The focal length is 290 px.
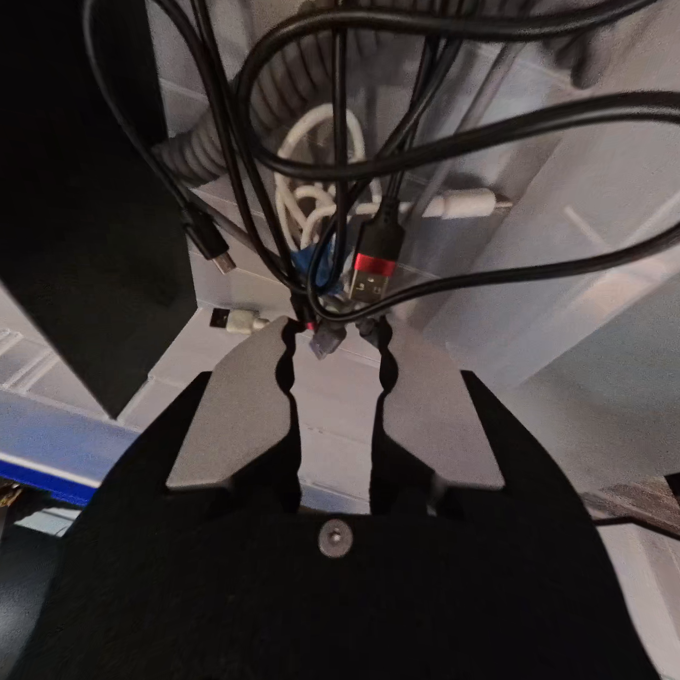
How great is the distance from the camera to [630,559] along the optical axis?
5.608 ft

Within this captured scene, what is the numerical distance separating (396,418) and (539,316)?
47 millimetres

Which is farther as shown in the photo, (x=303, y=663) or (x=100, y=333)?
(x=100, y=333)

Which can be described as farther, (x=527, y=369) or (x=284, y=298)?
(x=284, y=298)

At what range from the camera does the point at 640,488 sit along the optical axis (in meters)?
1.627

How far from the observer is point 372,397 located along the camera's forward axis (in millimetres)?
173

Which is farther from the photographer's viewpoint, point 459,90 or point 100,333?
point 100,333

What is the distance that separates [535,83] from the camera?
0.081 metres

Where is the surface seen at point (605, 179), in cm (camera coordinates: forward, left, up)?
(6.9, -6.5, 3.9)

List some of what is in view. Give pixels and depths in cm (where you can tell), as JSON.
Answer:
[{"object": "white USB plug", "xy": [235, 318], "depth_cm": 16.4}, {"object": "white cable", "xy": [312, 191]}, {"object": "dark panel", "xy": [73, 184], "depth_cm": 8.3}, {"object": "small translucent connector", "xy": [323, 342], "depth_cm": 13.5}, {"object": "red band", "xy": [371, 265]}, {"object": "clear plastic bin", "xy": [551, 220]}]

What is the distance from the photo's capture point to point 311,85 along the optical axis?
0.250ft

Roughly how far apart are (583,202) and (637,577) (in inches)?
105.23

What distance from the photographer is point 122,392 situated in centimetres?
13.3

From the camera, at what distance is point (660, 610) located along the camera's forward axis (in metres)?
1.502

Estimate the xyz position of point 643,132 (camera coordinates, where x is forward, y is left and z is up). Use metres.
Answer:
(0.062, -0.067, 0.045)

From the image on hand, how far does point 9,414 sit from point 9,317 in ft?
0.183

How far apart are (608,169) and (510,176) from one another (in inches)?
1.29

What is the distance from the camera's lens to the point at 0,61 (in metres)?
0.060
